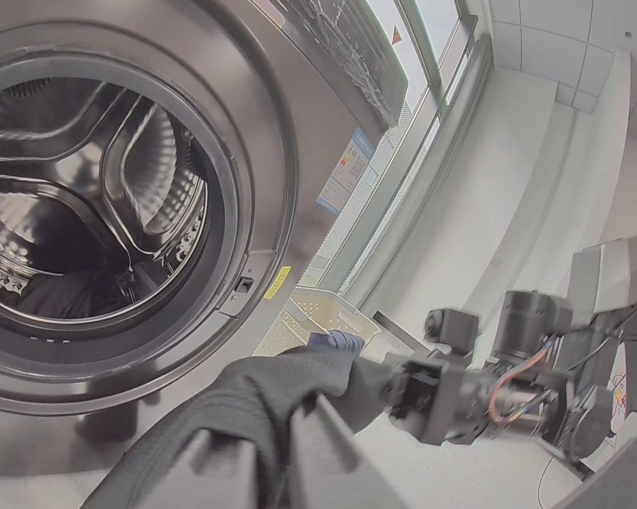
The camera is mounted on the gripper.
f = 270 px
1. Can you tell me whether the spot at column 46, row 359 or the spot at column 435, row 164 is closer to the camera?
spot at column 46, row 359
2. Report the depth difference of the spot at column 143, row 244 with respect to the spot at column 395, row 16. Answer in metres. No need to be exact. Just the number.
-0.8
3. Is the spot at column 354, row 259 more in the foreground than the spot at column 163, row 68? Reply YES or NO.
NO
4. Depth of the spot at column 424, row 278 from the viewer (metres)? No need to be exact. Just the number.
2.3
